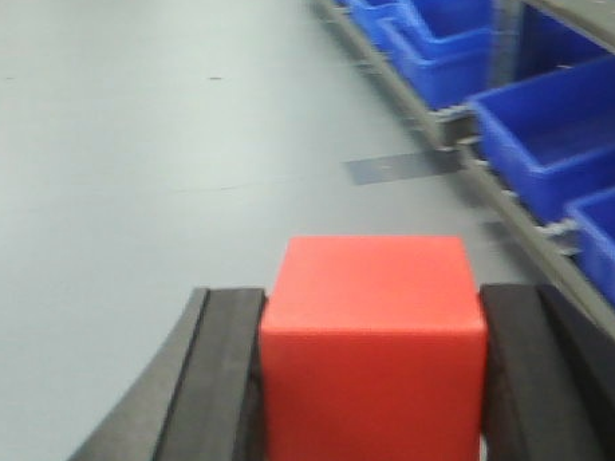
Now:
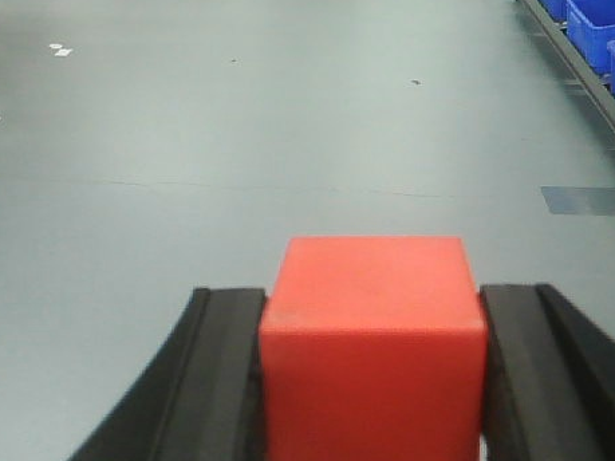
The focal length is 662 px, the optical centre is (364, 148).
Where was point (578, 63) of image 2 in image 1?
[364, 44]
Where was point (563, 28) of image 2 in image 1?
[348, 12]
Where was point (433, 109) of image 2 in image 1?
[234, 105]
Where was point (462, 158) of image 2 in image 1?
[268, 148]
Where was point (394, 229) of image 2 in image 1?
[205, 229]
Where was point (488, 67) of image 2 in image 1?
[285, 57]
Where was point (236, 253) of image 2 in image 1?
[36, 285]
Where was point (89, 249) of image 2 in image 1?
out of view
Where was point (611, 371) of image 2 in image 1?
on the gripper
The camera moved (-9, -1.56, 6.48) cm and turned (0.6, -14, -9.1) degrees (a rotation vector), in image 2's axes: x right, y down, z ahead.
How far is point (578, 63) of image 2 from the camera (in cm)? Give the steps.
In image 1: (364, 44)
Lens distortion: small
With the camera's turn undone = (364, 44) rotated by (-0.6, 14, 9.1) degrees = (545, 62)
Shift in x = 545 - 578 = -33 px
Pixels from centre = 545 - 364 = 181 px
Depth = (focal length × move right - pixels from centre × move ahead) / shift = (662 × (-9) - 181 × 6.48) / (-33) = (-5958 - 1172.88) / (-33) = -7130.88 / (-33) = 216.1 cm
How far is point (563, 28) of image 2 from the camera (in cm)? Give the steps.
In image 1: (348, 12)
Lens distortion: small
With the camera's turn undone = (348, 12) rotated by (-0.6, 14, 9.1) degrees = (533, 28)
Shift in x = 533 - 563 = -30 px
Pixels from centre = 533 - 364 = 169 px
Depth = (focal length × move right - pixels from centre × move ahead) / shift = (662 × (-9) - 169 × 6.48) / (-30) = (-5958 - 1095.12) / (-30) = -7053.12 / (-30) = 235.1 cm
